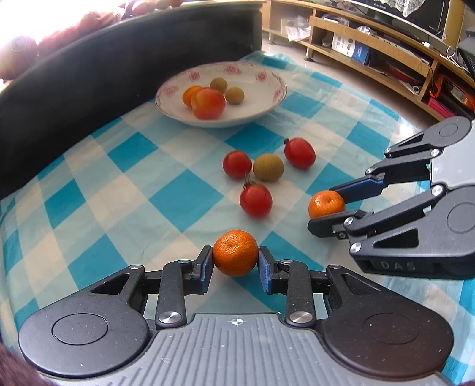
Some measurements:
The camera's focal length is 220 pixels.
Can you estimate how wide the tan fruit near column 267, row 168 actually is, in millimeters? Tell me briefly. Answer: It measures about 29 mm.
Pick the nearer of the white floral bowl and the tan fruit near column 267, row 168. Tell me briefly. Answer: It looks like the tan fruit is nearer.
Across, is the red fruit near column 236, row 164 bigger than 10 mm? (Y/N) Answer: Y.
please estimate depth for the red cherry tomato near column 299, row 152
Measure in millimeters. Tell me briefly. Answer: Close to 208 mm.
